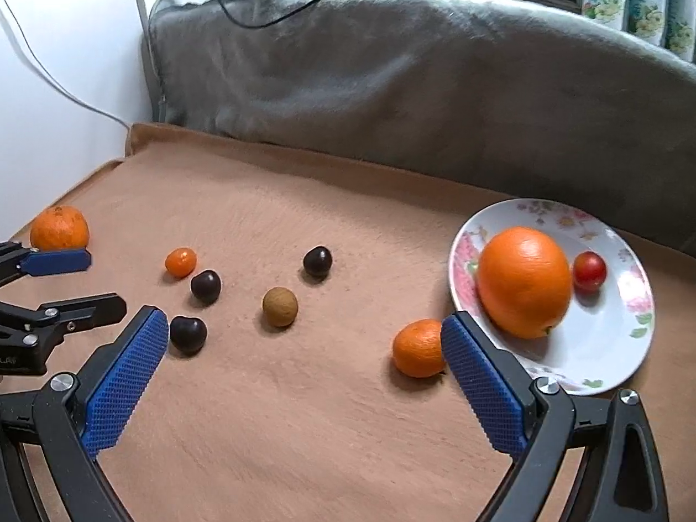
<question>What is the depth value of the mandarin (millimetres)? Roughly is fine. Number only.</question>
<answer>177</answer>
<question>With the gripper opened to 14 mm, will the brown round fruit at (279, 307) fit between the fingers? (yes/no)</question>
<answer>No.</answer>
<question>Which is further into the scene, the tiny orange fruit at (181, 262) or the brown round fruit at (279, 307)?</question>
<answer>tiny orange fruit</answer>
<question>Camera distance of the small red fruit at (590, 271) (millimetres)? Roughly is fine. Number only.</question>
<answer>185</answer>
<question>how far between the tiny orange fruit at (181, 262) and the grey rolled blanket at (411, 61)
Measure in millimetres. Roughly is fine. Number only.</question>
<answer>256</answer>
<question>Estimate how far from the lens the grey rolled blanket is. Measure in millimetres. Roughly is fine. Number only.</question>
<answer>252</answer>
